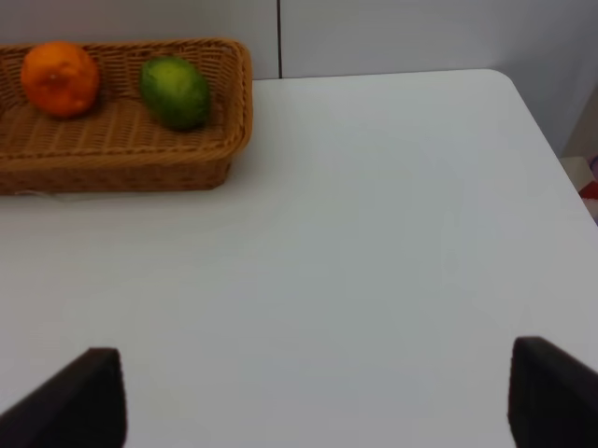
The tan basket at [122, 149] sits 478 millimetres from the camera.
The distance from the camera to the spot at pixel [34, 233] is 502 millimetres.
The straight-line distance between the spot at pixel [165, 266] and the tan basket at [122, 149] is 105 millimetres.
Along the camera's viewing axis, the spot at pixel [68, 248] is 489 millimetres out.
